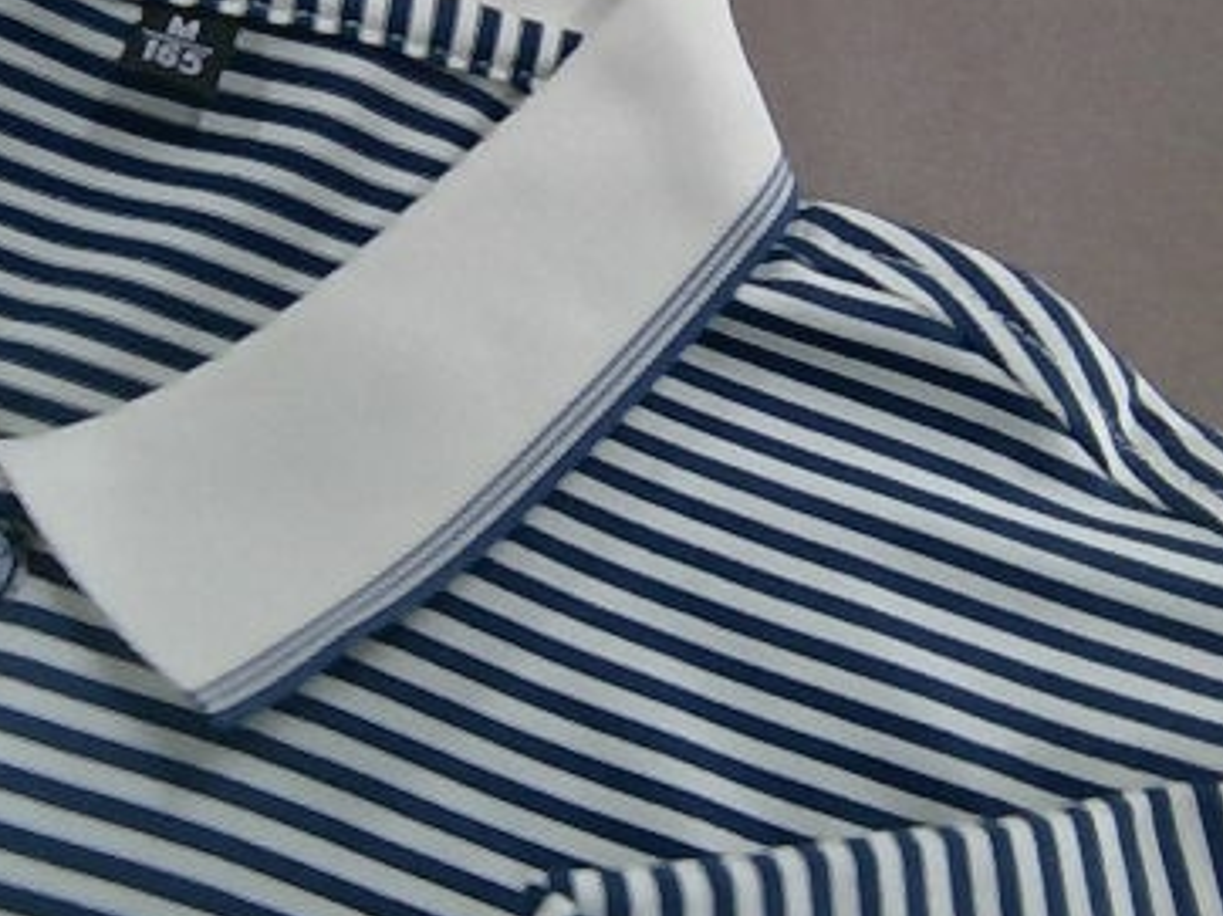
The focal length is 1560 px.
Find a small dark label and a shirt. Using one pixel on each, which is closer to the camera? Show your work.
Small dark label: pixel (177, 52), depth ≈ 22.0 cm
Shirt: pixel (184, 525), depth ≈ 19.8 cm
Depths: 19.8 < 22.0
Answer: shirt
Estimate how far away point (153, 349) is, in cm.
21.3
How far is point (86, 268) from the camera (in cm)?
21.6
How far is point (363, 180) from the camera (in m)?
0.224
